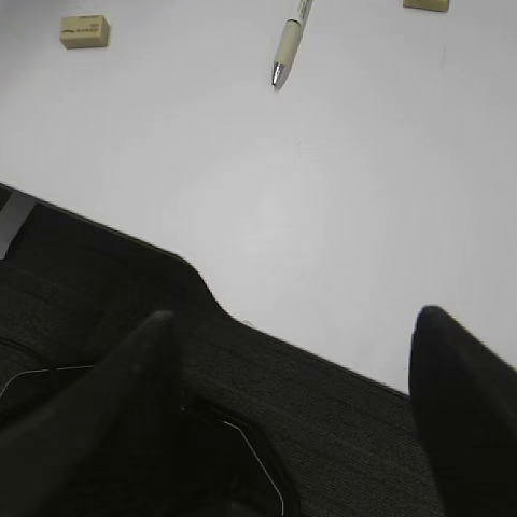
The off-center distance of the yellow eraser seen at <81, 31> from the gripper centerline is 16 cm to the left.
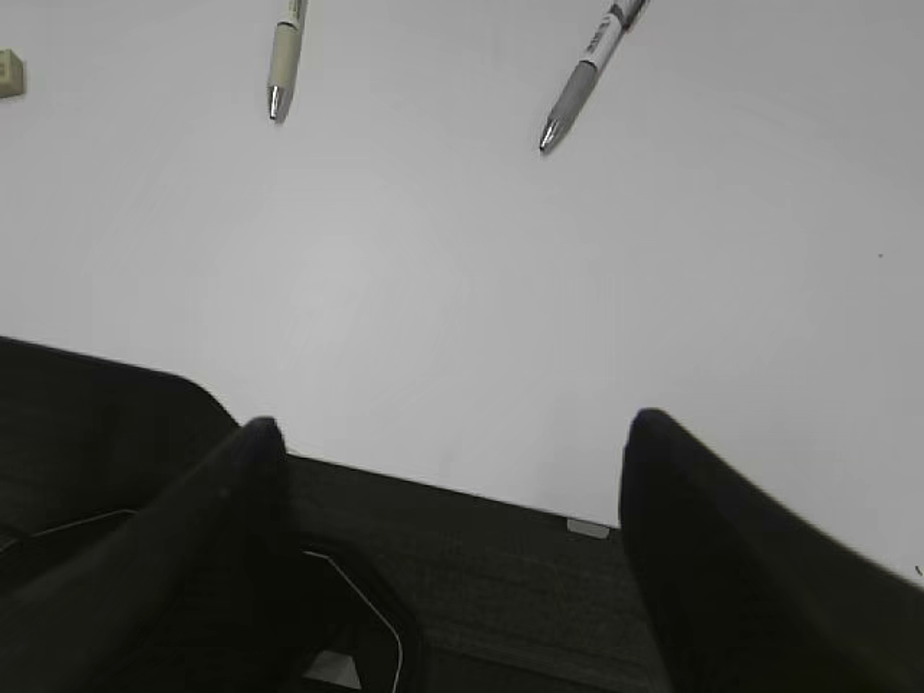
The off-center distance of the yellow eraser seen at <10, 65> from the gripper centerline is 22 cm to the left.
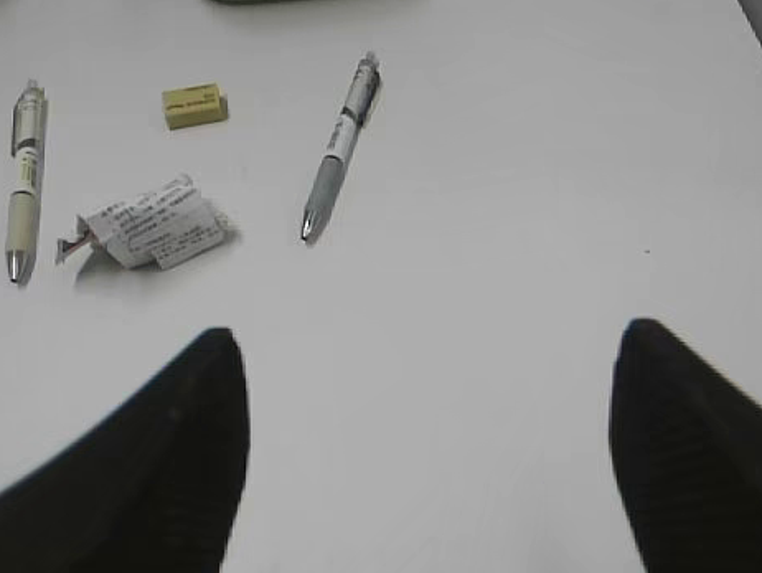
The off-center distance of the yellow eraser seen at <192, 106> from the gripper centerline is 13 cm to the left.
